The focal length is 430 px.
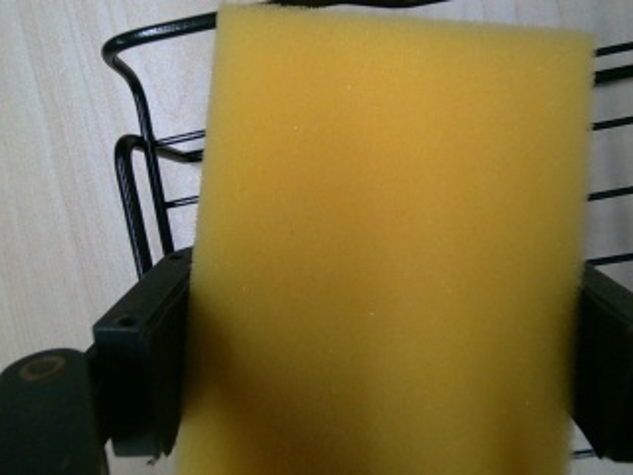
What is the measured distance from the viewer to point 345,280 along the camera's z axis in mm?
68

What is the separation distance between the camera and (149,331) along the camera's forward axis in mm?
63

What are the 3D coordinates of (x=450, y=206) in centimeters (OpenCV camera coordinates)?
(2.1, -0.5, 6.7)

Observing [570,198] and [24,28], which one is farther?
[24,28]

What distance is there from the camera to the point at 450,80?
2.59 inches

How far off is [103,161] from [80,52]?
39mm

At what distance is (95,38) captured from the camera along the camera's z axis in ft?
0.502

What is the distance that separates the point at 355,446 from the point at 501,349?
29mm

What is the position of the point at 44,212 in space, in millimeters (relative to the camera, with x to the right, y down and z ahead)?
(-101, -9, 161)

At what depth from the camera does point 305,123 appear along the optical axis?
0.217ft

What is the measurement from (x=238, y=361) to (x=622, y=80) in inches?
5.88

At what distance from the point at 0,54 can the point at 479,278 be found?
18.2 centimetres

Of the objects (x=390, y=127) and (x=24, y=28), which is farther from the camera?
(x=24, y=28)

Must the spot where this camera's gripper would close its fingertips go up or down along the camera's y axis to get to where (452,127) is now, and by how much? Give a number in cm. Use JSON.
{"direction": "up", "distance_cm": 2.3}

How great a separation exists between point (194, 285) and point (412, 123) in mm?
44

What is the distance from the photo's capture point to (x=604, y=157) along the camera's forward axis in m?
0.140

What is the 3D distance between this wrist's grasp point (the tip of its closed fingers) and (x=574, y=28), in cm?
10.7

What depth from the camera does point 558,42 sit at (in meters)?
0.066

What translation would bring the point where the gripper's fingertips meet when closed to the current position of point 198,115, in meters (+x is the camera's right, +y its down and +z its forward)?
(-0.052, -0.049, 0.040)

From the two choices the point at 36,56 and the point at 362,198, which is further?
the point at 36,56

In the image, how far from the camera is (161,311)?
0.068 metres

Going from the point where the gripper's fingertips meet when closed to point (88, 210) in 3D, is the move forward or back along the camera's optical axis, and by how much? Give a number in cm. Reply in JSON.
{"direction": "forward", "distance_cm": 4.7}

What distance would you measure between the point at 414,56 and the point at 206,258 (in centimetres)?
4.5

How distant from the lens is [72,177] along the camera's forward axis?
159mm

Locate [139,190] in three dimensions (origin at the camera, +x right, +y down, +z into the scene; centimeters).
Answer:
(-6.4, -1.7, 15.7)
